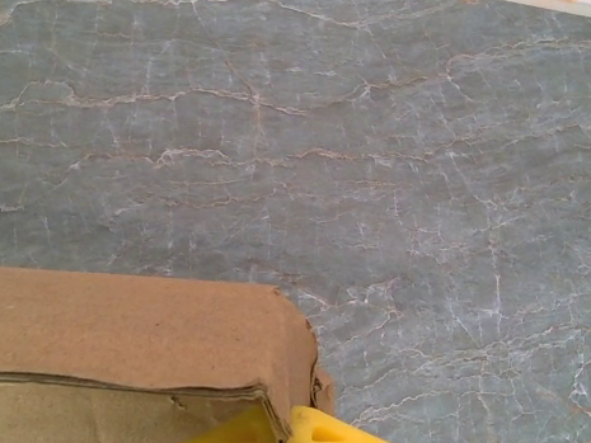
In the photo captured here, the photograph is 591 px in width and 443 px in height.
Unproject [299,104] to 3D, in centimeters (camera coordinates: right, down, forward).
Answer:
(0.2, -7.1, 30.6)

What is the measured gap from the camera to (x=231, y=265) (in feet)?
0.896

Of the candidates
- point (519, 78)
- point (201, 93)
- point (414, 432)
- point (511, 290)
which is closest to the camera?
point (414, 432)

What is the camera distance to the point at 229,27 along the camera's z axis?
0.318m

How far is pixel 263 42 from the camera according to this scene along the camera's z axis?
0.317 meters

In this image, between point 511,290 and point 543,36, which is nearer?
point 511,290

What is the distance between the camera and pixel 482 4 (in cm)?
33.9

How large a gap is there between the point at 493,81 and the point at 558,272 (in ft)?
0.413

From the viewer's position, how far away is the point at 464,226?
0.953ft

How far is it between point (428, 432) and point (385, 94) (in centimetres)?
19.8

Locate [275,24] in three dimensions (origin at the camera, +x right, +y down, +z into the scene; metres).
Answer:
(-0.013, -0.125, 0.321)

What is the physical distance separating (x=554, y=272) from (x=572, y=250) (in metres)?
0.018

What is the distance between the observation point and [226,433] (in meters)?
0.078

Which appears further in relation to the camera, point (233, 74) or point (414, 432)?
point (233, 74)

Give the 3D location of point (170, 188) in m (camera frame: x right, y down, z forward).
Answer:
(-0.071, -0.019, 0.284)

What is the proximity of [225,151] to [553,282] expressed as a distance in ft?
0.670

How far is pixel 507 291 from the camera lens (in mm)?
281

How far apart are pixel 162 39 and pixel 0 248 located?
6.13 inches

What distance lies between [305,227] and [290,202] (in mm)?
17

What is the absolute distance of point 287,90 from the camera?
0.308 m

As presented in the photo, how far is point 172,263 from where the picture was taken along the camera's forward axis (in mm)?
271

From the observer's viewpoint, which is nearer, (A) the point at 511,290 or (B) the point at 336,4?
(A) the point at 511,290

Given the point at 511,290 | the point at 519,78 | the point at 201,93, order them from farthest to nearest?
the point at 519,78
the point at 201,93
the point at 511,290
